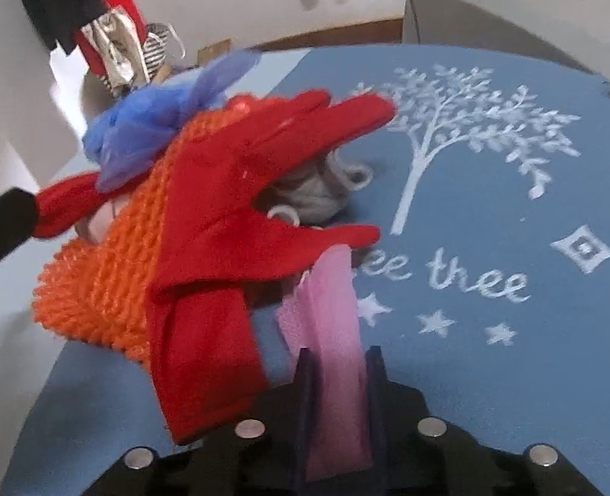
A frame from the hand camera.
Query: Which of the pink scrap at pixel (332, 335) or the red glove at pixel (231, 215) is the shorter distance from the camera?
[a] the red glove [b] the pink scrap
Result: [b] the pink scrap
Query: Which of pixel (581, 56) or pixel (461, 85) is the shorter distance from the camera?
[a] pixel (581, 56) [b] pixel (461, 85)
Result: [b] pixel (461, 85)
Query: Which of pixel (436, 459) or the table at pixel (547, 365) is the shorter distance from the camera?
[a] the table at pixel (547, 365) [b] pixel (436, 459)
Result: [b] pixel (436, 459)
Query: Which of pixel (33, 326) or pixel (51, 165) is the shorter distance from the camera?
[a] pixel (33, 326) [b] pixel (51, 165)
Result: [a] pixel (33, 326)
